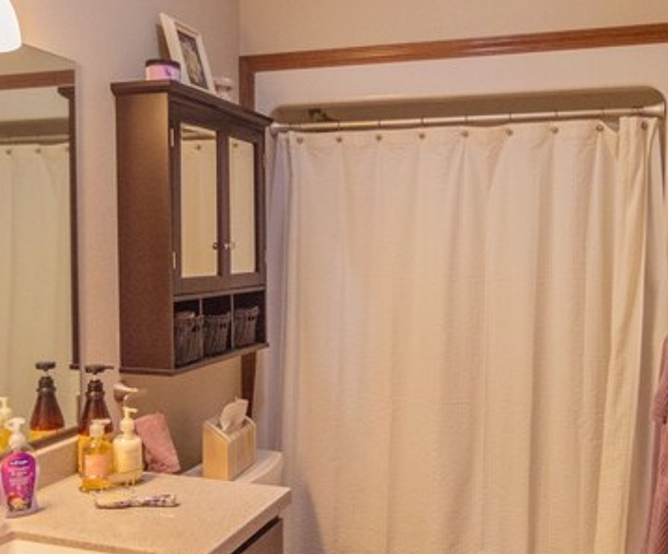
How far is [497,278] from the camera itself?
8.59ft

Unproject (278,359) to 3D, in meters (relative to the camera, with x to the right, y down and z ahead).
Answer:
(-0.20, 0.30, 2.87)

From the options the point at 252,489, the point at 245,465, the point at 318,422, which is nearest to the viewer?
the point at 252,489

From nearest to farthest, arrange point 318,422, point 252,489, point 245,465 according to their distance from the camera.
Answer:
point 252,489 → point 245,465 → point 318,422

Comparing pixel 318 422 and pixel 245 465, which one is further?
pixel 318 422

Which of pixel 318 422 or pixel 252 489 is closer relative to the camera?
pixel 252 489

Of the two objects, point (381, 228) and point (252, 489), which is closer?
point (252, 489)

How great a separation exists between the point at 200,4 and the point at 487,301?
135cm

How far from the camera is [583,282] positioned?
2556mm

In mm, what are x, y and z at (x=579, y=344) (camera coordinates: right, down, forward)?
(780, 216, 2556)

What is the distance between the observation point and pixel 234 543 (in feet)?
4.91

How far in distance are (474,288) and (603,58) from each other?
819 millimetres

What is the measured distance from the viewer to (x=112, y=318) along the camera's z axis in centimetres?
206

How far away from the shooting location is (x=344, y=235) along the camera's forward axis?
2770 millimetres

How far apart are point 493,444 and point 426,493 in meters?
0.29

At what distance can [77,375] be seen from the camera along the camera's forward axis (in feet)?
6.32

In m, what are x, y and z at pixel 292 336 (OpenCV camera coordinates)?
(-0.15, 0.22, 2.83)

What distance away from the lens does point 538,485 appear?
259cm

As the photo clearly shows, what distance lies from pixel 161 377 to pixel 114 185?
593 millimetres

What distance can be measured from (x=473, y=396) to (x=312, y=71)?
49.5 inches

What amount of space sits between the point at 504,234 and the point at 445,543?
3.48 ft

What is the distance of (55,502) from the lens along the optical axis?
1655 mm

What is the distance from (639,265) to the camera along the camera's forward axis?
2476mm
